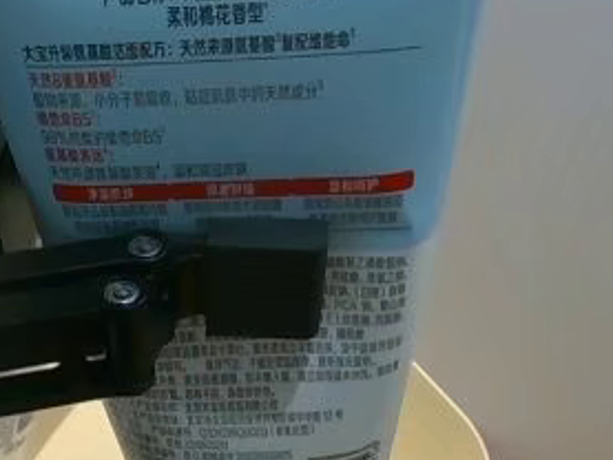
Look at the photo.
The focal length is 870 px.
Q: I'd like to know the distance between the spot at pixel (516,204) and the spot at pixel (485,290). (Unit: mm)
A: 47 millimetres.
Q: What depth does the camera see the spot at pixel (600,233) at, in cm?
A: 38.3 centimetres.
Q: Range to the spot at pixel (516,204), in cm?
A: 41.3 centimetres.
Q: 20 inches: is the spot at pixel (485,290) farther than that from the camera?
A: No.
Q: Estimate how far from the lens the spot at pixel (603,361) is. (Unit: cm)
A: 38.9 centimetres.
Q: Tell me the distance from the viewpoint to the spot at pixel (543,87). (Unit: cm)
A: 39.5 centimetres.
